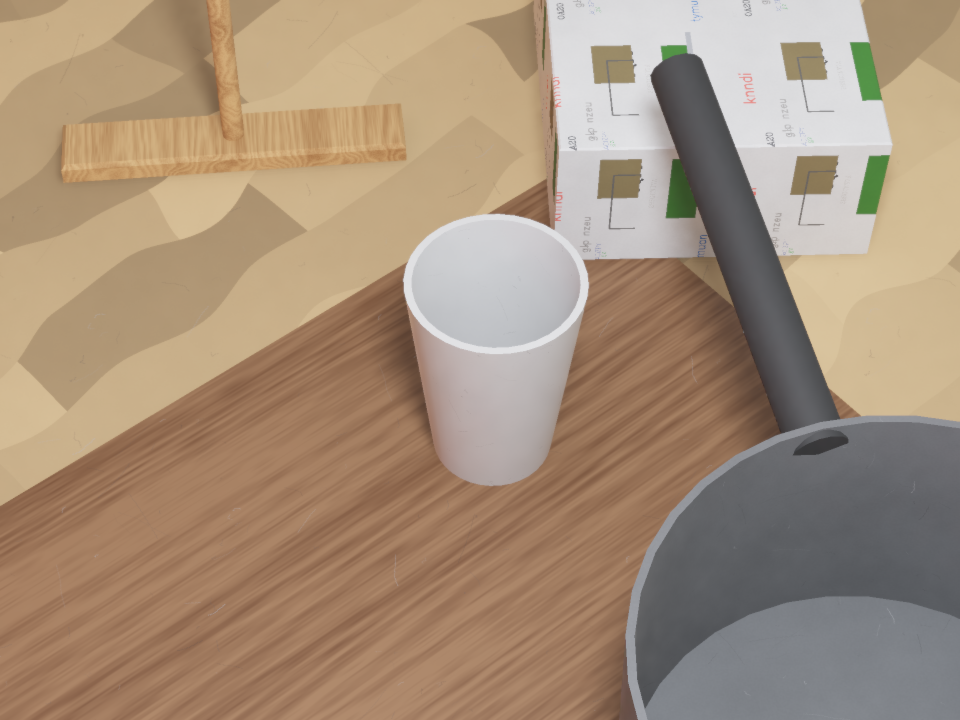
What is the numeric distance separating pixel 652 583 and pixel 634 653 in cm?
4.4

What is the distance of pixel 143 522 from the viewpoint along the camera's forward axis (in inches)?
33.15

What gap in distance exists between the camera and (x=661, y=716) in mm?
784

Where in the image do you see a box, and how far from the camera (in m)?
(769, 102), 0.897 m

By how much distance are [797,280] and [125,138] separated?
31.8cm

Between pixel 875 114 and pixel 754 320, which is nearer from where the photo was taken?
pixel 754 320

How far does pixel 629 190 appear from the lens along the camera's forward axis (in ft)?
2.949

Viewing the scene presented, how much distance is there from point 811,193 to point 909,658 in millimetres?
217

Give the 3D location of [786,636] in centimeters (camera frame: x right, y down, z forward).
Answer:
(12.0, 10.8, 80.7)

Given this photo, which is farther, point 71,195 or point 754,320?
point 71,195

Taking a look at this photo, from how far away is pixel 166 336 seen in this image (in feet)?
2.968

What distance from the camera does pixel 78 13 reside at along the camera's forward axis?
103.5cm

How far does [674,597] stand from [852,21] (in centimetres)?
31.4

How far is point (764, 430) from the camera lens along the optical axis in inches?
34.43

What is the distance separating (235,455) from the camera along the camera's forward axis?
34.00 inches

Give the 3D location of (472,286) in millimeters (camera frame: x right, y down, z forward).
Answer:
(-3, -30, 836)

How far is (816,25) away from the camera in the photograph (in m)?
0.928

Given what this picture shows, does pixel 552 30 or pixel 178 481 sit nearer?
pixel 178 481
